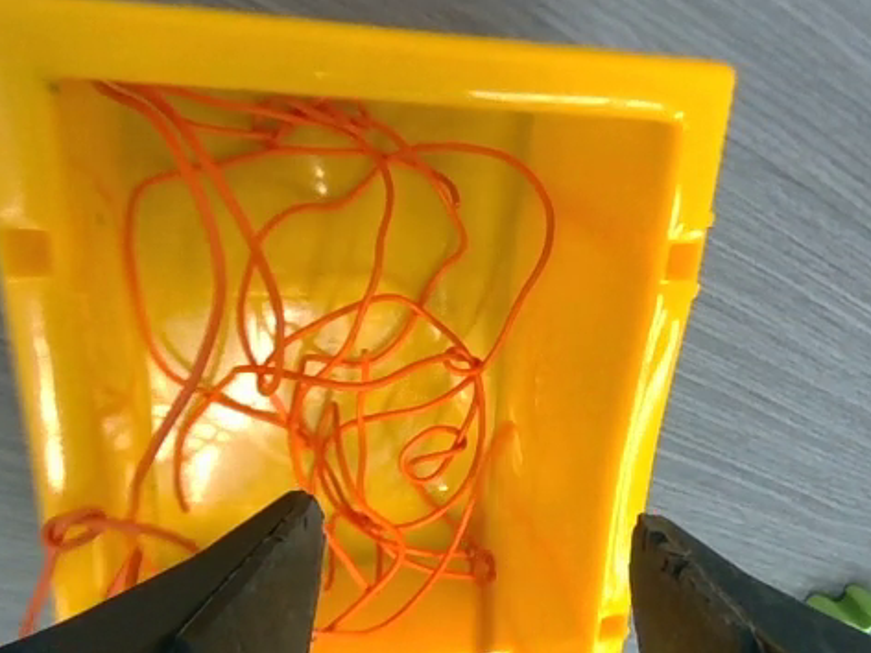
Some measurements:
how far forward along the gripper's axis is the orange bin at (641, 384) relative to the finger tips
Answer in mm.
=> 27 mm
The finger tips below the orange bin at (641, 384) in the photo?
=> Yes
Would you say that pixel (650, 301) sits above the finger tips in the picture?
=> Yes
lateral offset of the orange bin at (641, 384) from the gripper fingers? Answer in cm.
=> Right 3.4 cm
